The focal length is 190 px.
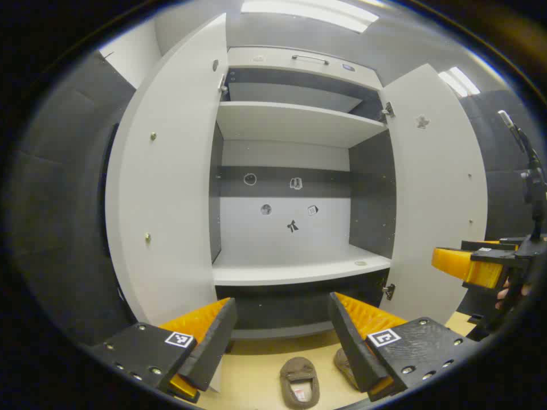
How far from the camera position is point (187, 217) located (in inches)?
8.81

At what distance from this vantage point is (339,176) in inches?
22.91

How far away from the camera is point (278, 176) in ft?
1.871

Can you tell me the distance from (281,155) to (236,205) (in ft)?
0.769

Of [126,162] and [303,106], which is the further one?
[303,106]

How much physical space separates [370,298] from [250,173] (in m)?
0.594

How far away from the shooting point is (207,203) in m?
0.329

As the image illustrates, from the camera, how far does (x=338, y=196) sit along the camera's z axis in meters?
0.578

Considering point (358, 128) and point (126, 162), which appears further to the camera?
point (358, 128)

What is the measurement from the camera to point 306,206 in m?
0.571

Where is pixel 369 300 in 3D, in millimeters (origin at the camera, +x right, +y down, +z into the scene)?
(302, 344, 440)

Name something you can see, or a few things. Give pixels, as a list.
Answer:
- dark stand (534, 182)

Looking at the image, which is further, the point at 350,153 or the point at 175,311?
the point at 350,153

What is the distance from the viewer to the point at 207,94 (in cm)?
24.6

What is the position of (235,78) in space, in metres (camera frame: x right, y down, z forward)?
(-0.112, -0.415, 0.394)

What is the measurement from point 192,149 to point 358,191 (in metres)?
0.518

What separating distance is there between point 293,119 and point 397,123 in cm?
28.6

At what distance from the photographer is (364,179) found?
52.3 cm
